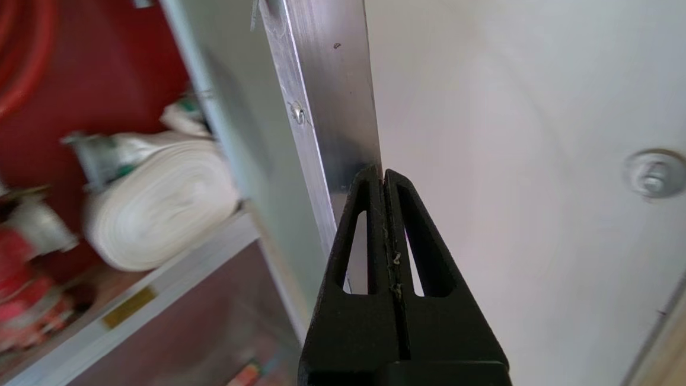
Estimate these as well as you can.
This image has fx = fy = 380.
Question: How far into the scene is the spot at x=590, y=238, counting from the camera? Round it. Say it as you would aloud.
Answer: Forty-three centimetres.

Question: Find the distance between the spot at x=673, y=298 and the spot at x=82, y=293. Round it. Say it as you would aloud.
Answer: Eighty-seven centimetres.

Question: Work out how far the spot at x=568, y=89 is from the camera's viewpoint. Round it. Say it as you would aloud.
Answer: Thirty-seven centimetres.

